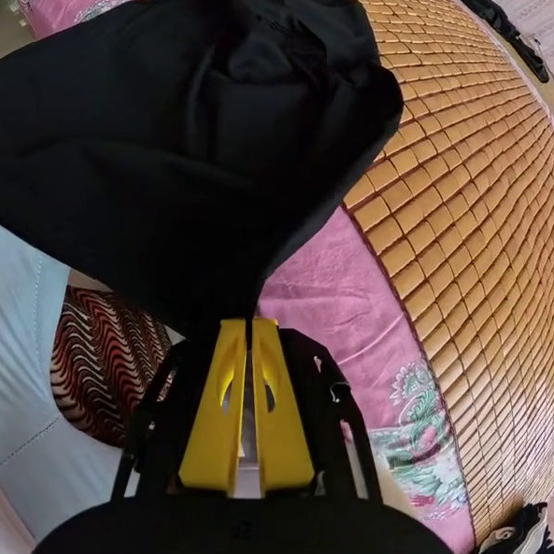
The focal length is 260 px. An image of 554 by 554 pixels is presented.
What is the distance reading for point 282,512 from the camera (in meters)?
0.039

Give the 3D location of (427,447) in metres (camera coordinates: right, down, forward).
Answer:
(0.208, 0.211, 0.268)

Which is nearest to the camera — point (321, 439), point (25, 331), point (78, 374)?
point (321, 439)

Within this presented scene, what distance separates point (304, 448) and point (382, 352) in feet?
0.744

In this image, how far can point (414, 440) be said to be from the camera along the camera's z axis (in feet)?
0.868

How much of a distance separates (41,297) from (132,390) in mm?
209

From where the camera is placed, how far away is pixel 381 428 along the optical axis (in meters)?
0.265

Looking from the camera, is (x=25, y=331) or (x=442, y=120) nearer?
(x=25, y=331)

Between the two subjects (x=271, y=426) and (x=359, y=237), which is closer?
(x=271, y=426)

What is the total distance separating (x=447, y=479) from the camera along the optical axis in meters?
0.278

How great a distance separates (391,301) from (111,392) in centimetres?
37.6

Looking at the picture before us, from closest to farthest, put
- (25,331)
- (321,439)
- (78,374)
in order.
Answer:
(321,439), (25,331), (78,374)

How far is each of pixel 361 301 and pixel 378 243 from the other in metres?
0.062

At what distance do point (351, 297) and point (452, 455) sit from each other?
29.6 centimetres

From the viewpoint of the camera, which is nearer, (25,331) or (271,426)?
(271,426)

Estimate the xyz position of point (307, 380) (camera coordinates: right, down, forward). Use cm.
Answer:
(1.1, 3.3, 8.0)

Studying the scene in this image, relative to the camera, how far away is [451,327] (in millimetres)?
276

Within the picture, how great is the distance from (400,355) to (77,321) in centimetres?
41.9

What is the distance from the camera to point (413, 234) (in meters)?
0.273

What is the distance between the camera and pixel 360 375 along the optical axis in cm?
25.6

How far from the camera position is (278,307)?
0.857ft

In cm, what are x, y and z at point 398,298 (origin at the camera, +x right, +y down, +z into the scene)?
(12.9, 1.9, 26.3)

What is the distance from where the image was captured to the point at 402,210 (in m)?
0.272
